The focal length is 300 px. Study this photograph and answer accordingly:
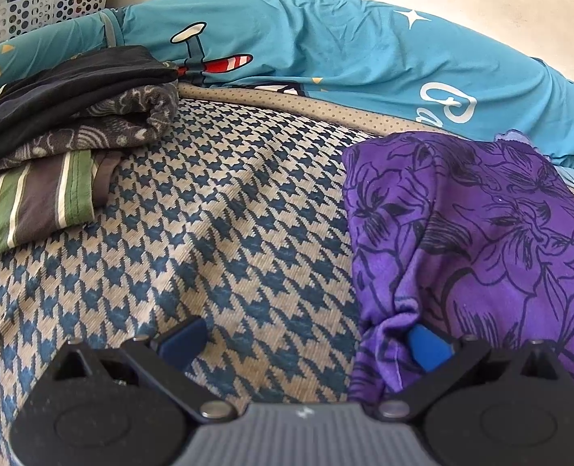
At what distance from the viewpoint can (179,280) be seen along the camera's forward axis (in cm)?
15.9

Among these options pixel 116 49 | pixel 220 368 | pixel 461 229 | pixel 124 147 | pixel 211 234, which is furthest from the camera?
pixel 116 49

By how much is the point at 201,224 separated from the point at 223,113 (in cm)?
20.7

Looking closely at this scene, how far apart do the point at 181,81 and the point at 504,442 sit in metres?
0.51

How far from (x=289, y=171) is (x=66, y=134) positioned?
0.22 meters

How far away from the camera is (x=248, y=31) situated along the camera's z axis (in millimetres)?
363

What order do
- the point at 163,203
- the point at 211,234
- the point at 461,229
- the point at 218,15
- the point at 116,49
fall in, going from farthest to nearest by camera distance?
1. the point at 218,15
2. the point at 116,49
3. the point at 163,203
4. the point at 211,234
5. the point at 461,229

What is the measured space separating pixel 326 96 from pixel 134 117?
230mm

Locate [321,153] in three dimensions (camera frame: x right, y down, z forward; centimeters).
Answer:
(3.3, -7.7, 28.4)

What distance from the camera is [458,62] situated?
0.29 metres

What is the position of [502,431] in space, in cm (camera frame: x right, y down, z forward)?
(4.4, 4.1, 4.0)

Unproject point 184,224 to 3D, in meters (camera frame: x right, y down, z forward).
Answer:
(-0.071, -0.006, 0.201)

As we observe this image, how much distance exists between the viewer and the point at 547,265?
14.3cm

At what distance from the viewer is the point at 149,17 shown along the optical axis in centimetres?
38.6

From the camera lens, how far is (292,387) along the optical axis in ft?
0.42

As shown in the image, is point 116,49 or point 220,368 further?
point 116,49

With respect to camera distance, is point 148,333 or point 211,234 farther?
point 211,234

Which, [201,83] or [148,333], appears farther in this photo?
[201,83]

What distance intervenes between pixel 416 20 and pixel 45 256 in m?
0.47

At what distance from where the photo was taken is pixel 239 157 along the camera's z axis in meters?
0.26

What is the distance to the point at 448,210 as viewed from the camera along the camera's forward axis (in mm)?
165

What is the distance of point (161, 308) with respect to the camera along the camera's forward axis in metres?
0.14

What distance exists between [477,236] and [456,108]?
0.25 meters
